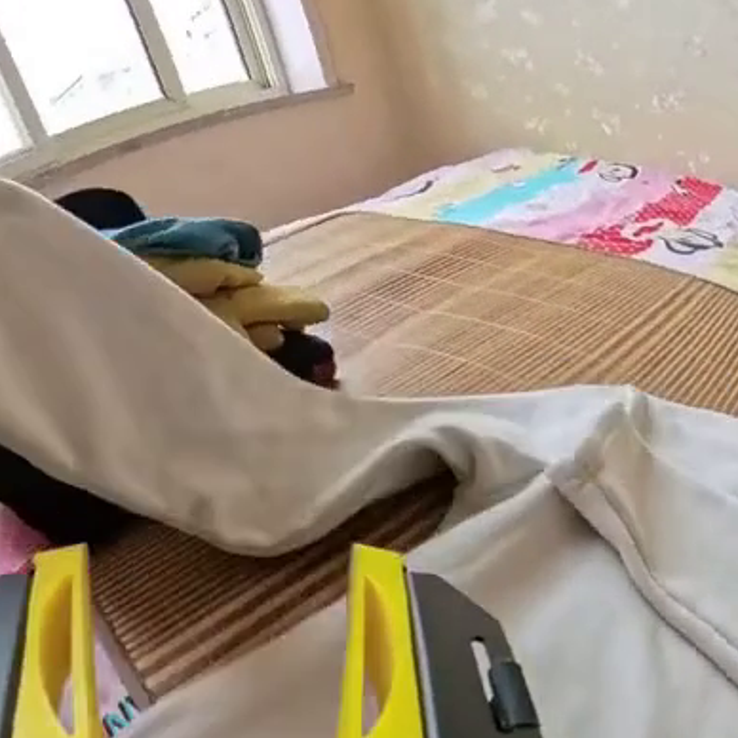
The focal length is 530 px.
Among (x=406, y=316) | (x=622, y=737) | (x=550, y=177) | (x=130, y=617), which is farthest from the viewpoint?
(x=550, y=177)

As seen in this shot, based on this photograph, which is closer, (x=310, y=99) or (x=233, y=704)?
(x=233, y=704)

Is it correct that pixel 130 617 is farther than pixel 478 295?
No

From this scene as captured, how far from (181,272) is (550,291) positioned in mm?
544

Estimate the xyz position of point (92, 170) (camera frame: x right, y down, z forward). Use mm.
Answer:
(-739, -629, 1430)

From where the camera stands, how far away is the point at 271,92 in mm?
1793

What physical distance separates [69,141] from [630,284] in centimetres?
150.3

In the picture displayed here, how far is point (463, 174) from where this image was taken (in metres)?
1.53

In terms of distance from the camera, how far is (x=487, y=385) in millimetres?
574

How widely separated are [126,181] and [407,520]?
1464mm

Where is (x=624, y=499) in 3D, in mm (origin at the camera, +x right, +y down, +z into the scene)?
(177, 74, 349)

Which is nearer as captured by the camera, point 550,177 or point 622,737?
point 622,737

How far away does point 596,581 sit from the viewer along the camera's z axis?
1.056ft

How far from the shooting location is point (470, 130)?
6.167 feet

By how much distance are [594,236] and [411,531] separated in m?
0.80

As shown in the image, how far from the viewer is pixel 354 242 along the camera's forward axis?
1.09 metres

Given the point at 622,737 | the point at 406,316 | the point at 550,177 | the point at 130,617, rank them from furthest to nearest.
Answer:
the point at 550,177 > the point at 406,316 > the point at 130,617 > the point at 622,737

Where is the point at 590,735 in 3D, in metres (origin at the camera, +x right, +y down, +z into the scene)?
(0.132, 0.176, 0.235)

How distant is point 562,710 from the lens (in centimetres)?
24.9

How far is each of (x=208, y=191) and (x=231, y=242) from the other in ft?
4.33

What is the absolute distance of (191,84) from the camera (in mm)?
1743

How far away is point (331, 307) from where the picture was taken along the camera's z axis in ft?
2.67

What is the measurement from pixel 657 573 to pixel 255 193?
64.55 inches
